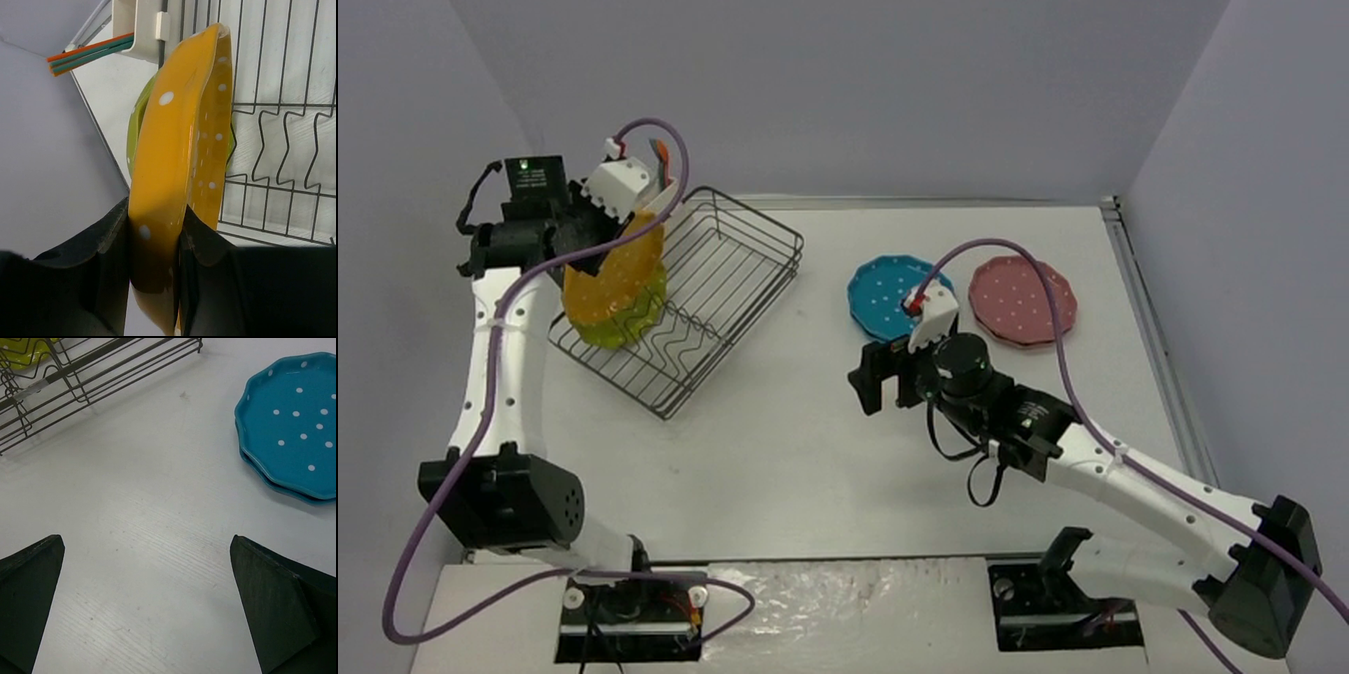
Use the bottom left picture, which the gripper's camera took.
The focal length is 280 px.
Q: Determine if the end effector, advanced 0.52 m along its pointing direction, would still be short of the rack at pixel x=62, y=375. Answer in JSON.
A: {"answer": false}
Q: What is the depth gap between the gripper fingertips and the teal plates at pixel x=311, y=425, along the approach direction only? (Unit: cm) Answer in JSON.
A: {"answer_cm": 20.7}
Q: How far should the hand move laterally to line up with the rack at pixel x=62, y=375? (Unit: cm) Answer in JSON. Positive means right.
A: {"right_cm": -9.9}
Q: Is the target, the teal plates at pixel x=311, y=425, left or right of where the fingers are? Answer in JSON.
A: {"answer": "right"}
